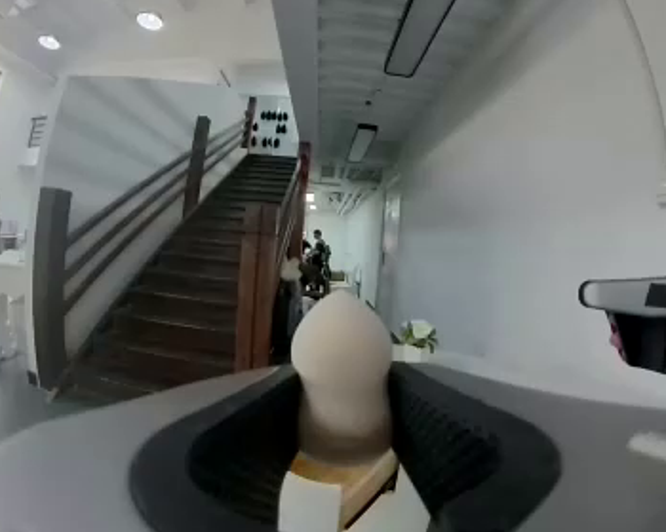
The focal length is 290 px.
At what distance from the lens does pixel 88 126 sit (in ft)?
4.99

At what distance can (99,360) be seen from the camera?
174.9cm

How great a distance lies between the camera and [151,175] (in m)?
2.45

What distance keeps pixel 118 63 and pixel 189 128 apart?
382.5 centimetres

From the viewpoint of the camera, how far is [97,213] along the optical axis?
1807 mm

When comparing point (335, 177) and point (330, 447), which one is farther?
point (335, 177)

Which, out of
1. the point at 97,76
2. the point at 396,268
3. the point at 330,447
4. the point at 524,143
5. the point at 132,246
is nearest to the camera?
the point at 330,447

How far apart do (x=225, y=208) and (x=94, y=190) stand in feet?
5.90

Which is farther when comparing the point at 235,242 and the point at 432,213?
the point at 235,242

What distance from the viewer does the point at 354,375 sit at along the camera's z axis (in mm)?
96

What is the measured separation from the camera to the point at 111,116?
5.667 ft

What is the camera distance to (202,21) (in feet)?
13.15

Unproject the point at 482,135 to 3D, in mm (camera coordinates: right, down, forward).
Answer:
(975, -831, 1604)

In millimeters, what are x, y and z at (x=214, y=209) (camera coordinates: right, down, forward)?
(-1489, -676, 3396)

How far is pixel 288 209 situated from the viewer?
238.6cm

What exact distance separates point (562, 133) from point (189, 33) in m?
6.49

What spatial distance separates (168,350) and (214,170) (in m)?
2.90

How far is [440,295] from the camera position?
7.261 ft

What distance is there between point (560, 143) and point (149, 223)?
3183 millimetres

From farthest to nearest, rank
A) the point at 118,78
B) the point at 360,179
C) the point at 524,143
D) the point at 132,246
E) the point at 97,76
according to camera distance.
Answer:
the point at 360,179
the point at 132,246
the point at 118,78
the point at 97,76
the point at 524,143

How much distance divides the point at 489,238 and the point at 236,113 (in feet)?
15.97

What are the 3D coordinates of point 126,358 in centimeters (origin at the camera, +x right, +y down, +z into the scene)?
(-143.3, 67.8, 176.3)

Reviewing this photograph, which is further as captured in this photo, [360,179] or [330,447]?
[360,179]
